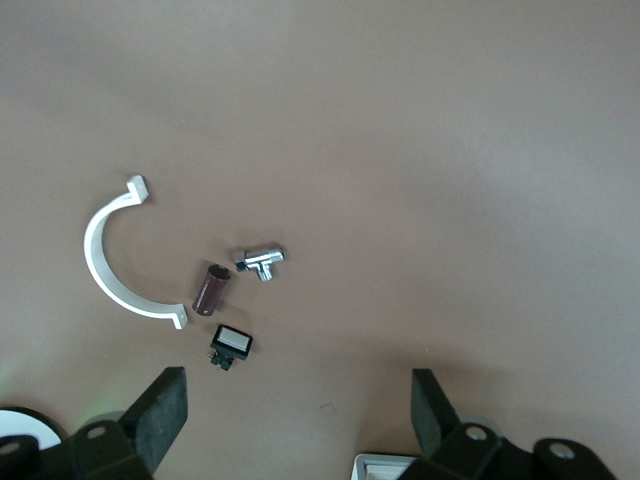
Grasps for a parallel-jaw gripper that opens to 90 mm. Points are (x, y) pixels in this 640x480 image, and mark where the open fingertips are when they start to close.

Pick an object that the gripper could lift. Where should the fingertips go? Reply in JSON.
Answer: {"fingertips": [[201, 331], [253, 358]]}

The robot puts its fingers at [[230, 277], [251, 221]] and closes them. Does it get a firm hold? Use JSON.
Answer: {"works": false, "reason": "blocked"}

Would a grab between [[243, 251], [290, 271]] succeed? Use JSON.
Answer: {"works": false, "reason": "finger_hits_object"}

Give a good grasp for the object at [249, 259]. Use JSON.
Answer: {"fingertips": [[256, 241], [267, 282]]}

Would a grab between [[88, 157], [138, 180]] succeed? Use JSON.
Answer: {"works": false, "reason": "finger_hits_object"}

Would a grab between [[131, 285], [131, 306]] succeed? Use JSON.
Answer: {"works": true}

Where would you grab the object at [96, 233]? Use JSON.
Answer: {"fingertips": [[93, 280], [124, 272]]}

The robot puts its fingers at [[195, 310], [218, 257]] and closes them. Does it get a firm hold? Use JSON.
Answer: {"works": true}

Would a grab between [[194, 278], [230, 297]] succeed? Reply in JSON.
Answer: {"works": true}

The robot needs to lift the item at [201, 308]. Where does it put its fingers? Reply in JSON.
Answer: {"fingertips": [[195, 280], [230, 295]]}

